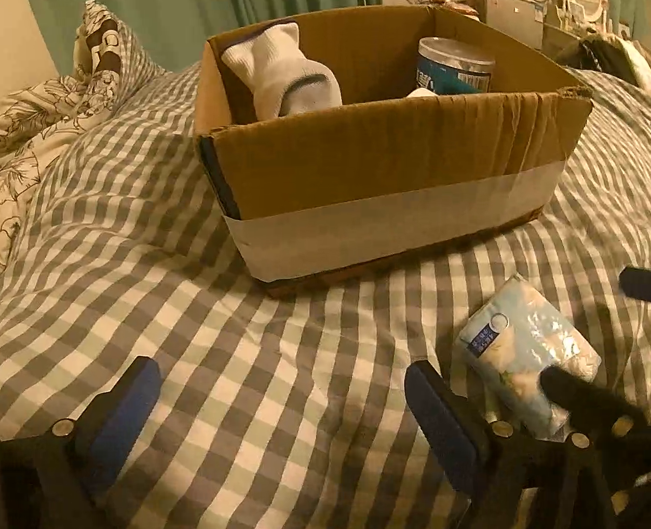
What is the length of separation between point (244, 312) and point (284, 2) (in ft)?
7.321

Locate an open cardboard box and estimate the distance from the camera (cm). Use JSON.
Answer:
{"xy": [377, 162], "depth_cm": 11.9}

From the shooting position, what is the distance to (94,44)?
0.305 meters

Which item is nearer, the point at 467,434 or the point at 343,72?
the point at 467,434

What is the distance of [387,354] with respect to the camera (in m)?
0.153

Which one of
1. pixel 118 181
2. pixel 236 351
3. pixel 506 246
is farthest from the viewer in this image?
pixel 118 181

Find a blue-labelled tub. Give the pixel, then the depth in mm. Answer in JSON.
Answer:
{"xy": [452, 66], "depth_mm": 182}

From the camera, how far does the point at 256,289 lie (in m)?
0.176

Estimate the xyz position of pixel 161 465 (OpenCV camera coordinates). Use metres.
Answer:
(-0.049, 0.064, 0.076)

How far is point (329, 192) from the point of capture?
12.6 centimetres

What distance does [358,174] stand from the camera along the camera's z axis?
0.122m

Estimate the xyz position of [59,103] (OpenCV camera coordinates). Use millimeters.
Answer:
(-414, -271, 330)

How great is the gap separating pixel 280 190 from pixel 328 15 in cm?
20.4

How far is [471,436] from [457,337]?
82mm

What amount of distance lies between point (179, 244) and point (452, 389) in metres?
0.178

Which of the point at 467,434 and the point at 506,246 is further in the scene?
the point at 506,246

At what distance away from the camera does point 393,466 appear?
0.118 meters

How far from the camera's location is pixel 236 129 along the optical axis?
96mm

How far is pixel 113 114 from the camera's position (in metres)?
0.335

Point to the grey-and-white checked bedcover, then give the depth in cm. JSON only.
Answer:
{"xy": [242, 411], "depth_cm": 10.6}
